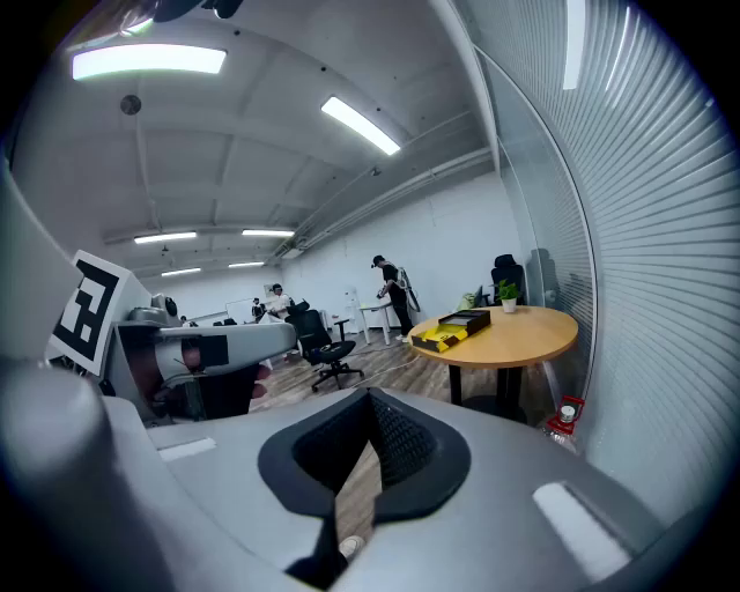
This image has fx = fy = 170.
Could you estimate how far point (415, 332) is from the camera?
Point (415, 332) appears at a camera distance of 113 centimeters.

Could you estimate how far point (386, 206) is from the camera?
Point (386, 206) appears at a camera distance of 368 centimeters.

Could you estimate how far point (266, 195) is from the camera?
Point (266, 195) appears at a camera distance of 340 centimeters.

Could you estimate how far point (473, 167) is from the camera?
Point (473, 167) appears at a camera distance of 238 centimeters.

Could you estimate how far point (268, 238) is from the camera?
Point (268, 238) appears at a camera distance of 526 centimeters.

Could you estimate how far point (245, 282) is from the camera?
Point (245, 282) appears at a camera distance of 596 centimeters.

